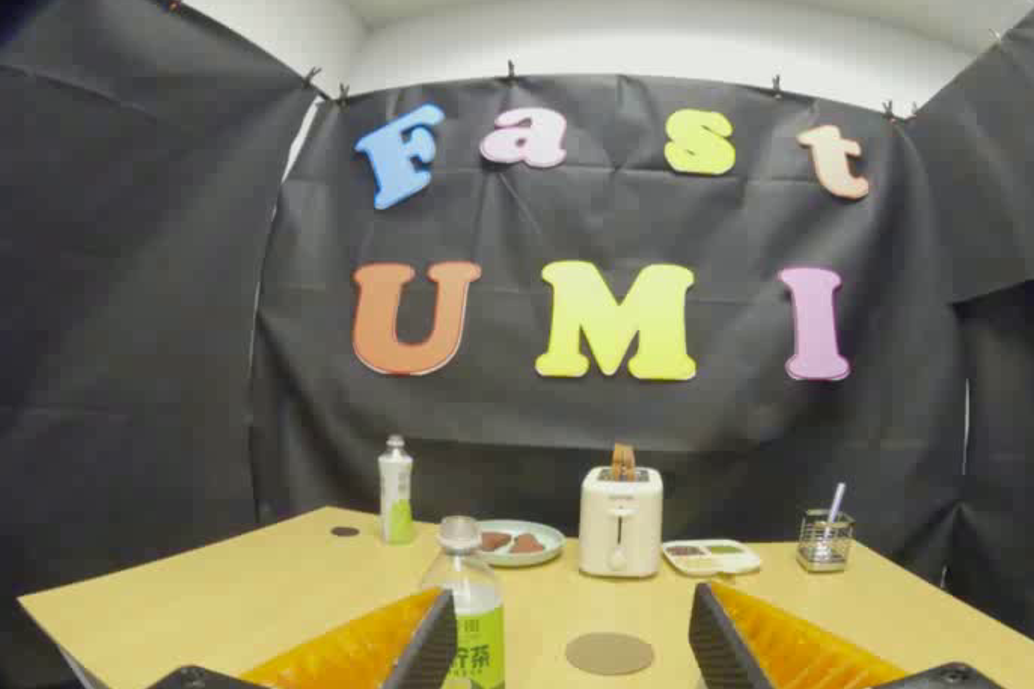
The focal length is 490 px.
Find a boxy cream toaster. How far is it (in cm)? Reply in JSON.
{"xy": [621, 522], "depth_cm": 68.5}
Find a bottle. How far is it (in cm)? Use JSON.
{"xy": [469, 630], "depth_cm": 27.5}
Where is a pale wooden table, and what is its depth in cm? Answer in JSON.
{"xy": [266, 603], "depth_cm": 44.2}
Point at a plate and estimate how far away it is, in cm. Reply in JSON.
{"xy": [525, 542], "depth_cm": 81.7}
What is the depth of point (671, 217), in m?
1.042
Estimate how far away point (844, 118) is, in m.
1.031
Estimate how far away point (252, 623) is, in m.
0.385
